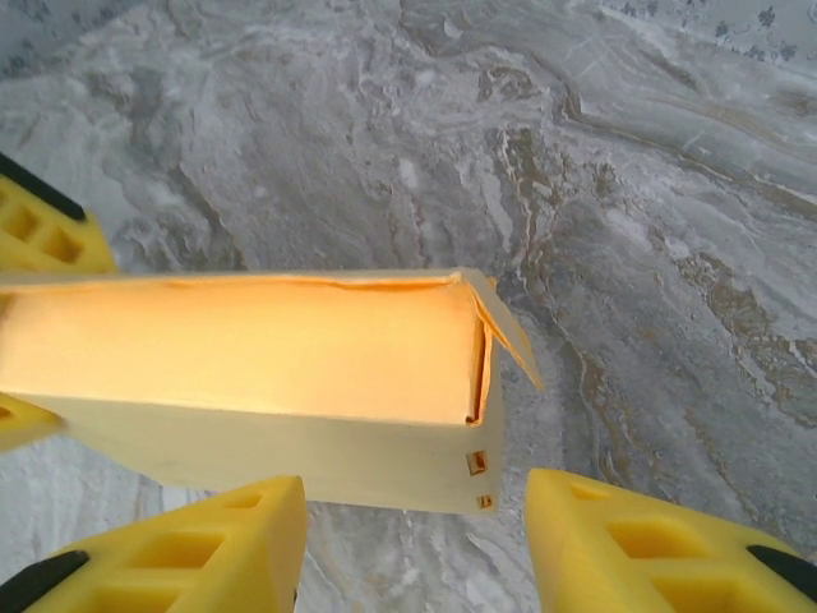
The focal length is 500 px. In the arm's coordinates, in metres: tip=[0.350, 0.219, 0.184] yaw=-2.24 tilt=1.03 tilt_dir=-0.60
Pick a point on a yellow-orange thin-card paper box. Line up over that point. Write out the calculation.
Yellow-orange thin-card paper box: at (352, 382)
Spot straight below the gripper: (457, 576)
Error right in the image ~ -0.015 m
Error up in the image ~ 0.027 m
Image right, in the arm's axes = (cos(yaw), sin(yaw)) = (cos(-2.24), sin(-2.24)) = (-0.620, -0.784)
Image up, in the arm's axes = (-sin(yaw), cos(yaw)) = (0.784, -0.620)
Move = error right * image right + error up * image up = -0.015 * (-0.620, -0.784) + 0.027 * (0.784, -0.620) = (0.030, -0.005) m
New position = tip + move = (0.350, 0.219) + (0.030, -0.005) = (0.380, 0.214) m
Length of the move = sqrt(0.030**2 + (-0.005)**2) = 0.030 m
Lined up already (within 0.02 m)? 0.030 >= 0.02, so no
